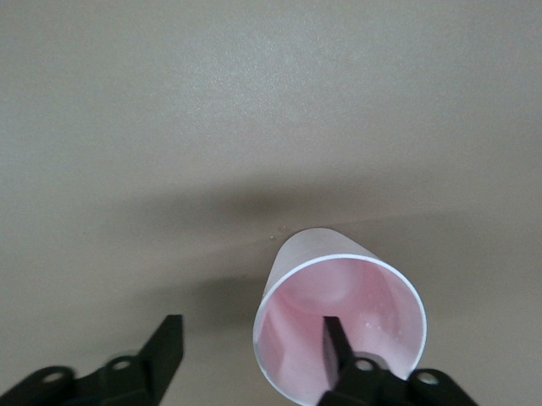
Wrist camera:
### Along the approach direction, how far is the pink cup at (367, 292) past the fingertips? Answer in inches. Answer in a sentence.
Moving straight along its axis, the tool tip reaches the level of the pink cup at (367, 292) after 1.5 inches.

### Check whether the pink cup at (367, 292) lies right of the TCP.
yes

